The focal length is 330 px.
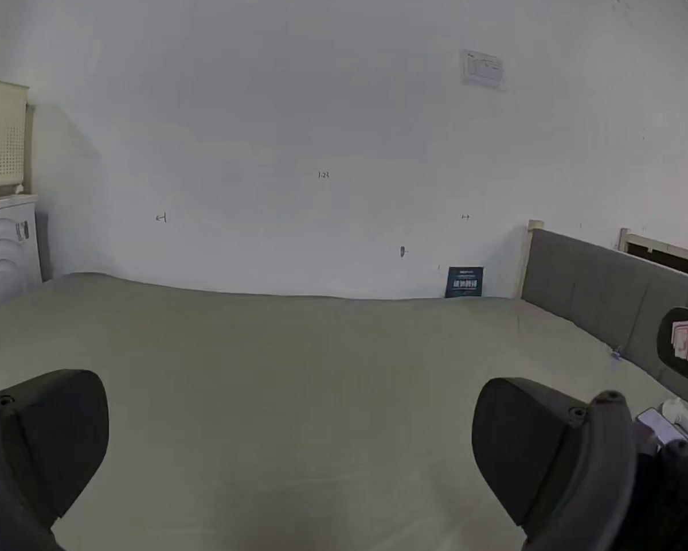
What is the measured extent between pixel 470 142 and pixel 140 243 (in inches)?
56.65

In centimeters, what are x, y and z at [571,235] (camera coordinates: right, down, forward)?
(115.9, -15.3, 139.7)

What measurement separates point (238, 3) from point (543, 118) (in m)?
1.43

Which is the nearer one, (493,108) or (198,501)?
(198,501)

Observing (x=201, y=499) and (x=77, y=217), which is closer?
(x=201, y=499)

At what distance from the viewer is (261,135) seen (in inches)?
43.28

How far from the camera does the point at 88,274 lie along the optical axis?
109.9cm

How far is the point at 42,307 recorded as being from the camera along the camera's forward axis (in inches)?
29.42

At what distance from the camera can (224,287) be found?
1.24 m

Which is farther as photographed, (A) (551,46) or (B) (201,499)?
(A) (551,46)

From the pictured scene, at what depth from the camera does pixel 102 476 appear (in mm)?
354

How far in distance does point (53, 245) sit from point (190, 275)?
738 millimetres

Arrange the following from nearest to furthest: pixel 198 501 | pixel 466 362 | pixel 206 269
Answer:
pixel 198 501
pixel 466 362
pixel 206 269

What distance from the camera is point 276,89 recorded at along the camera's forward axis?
105.6 centimetres

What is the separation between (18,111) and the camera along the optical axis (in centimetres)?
75.4

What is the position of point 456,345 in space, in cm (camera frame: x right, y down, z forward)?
(33.6, 21.4, 93.3)

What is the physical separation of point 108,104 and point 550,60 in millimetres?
2029

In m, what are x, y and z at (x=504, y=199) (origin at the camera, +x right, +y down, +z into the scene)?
(0.714, -0.307, 1.309)

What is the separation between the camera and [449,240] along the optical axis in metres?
1.33

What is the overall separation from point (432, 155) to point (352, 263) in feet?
1.77

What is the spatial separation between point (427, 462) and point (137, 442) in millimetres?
497

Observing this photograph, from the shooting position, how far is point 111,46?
0.87m

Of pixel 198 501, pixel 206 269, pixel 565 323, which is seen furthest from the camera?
pixel 206 269
